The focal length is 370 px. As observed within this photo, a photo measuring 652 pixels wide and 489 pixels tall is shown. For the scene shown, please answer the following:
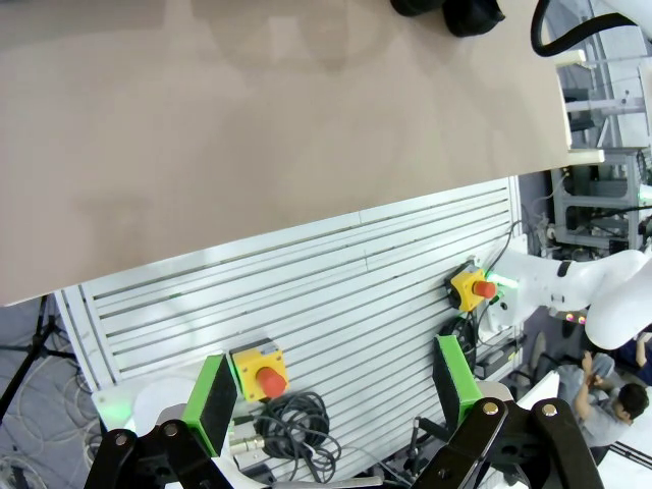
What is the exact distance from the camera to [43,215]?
0.31 m

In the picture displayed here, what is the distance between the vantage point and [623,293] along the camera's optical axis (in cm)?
56.0

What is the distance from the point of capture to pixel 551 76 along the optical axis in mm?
746

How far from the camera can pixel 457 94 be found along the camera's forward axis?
578 millimetres

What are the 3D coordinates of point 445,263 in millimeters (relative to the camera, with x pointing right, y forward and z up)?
(261, 799, -27)

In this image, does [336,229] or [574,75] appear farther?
[574,75]

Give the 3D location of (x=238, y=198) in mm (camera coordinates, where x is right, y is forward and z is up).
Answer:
(-105, 422, 62)

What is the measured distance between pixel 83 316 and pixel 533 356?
9.497 ft

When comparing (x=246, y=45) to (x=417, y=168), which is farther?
(x=417, y=168)

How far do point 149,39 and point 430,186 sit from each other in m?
0.45

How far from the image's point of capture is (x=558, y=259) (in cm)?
249.7

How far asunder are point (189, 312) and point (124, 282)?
0.11 m

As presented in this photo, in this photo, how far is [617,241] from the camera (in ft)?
6.56

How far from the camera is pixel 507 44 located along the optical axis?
64.3 centimetres

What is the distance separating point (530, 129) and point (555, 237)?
6.883ft

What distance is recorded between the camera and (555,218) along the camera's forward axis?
236.1 centimetres

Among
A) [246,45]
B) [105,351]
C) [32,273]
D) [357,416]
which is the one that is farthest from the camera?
[357,416]

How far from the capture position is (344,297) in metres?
0.68

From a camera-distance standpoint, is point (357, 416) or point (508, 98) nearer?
point (508, 98)

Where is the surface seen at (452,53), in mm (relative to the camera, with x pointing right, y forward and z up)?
(219, 564, 349)

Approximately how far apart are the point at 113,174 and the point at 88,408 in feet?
4.09

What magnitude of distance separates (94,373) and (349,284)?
1.552ft

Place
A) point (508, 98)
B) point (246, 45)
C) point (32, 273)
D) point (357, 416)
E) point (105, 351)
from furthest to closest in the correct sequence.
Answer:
point (357, 416) → point (508, 98) → point (105, 351) → point (246, 45) → point (32, 273)
